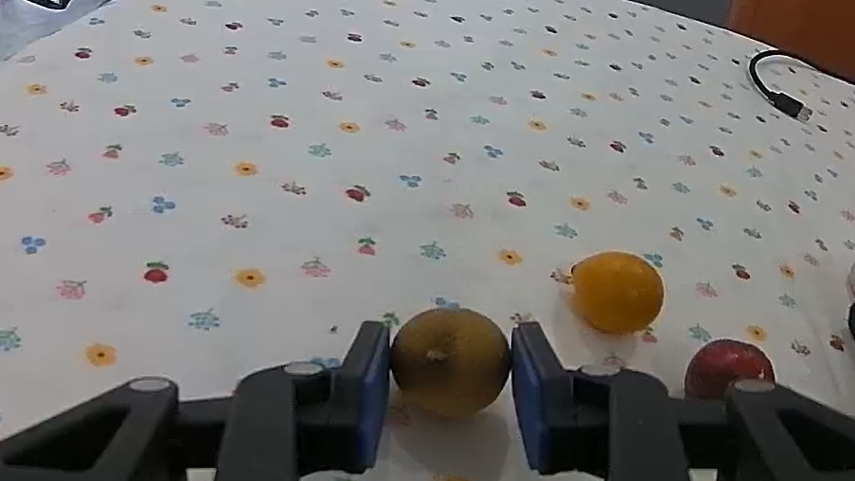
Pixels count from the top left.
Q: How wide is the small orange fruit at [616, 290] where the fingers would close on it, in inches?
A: 1.1 in.
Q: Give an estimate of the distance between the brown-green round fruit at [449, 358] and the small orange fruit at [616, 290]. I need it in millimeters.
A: 69 mm.
